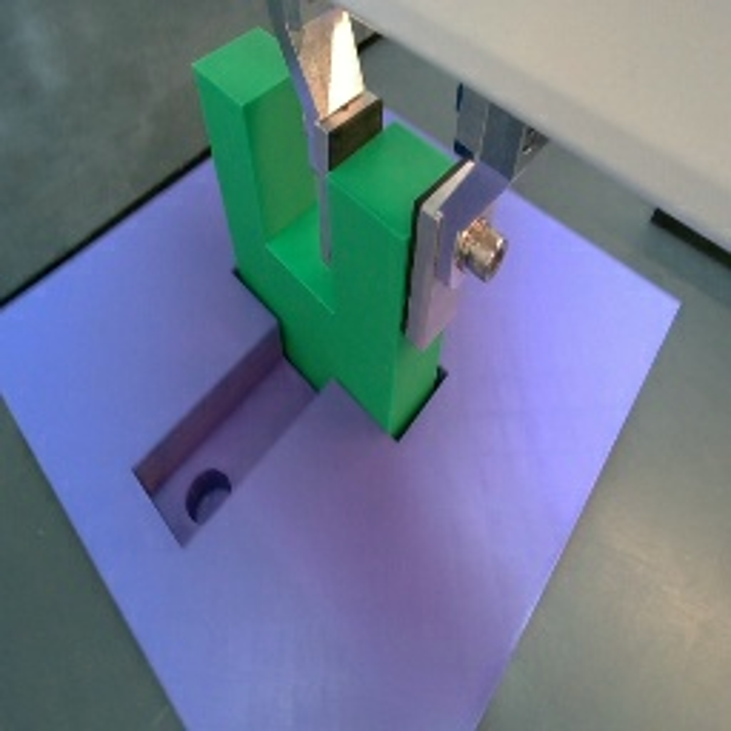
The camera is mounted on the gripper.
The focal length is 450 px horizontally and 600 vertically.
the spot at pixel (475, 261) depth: 0.114 metres
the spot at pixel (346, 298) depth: 0.155 metres
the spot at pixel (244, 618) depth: 0.145 metres
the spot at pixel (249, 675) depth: 0.137 metres
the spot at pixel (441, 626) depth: 0.144 metres
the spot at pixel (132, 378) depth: 0.187 metres
